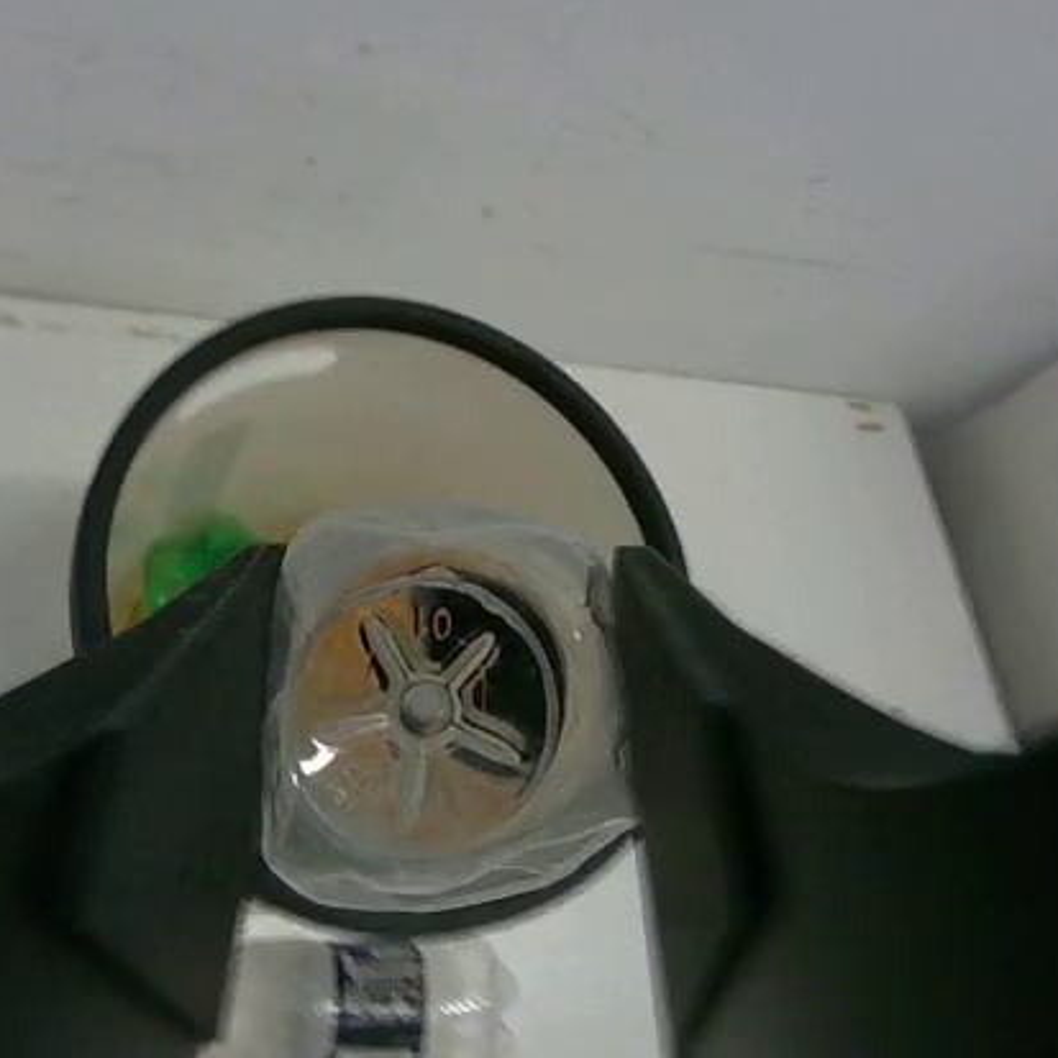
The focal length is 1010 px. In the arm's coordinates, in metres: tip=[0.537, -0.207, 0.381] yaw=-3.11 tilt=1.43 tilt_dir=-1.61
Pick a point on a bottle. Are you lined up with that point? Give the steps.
Bottle: at (308, 995)
Going straight down, the gripper lands at: (112, 878)
Error right in the picture ≈ 0.078 m
Error up in the picture ≈ -0.045 m
Picture right, in the arm's axes = (cos(yaw), sin(yaw)) = (cos(-3.11), sin(-3.11)) = (-1.000, -0.032)
Picture up, in the arm's axes = (-sin(yaw), cos(yaw)) = (0.032, -1.000)
Move = error right × picture right + error up × picture up = 0.078 × (-1.000, -0.032) + (-0.045) × (0.032, -1.000) = (-0.079, 0.043) m
New position = tip + move = (0.537, -0.207) + (-0.079, 0.043) = (0.458, -0.164) m
Length of the move = √((-0.079)² + 0.043²) = 0.090 m
Lined up (within 0.02 m)? 0.090 ≥ 0.02, so no
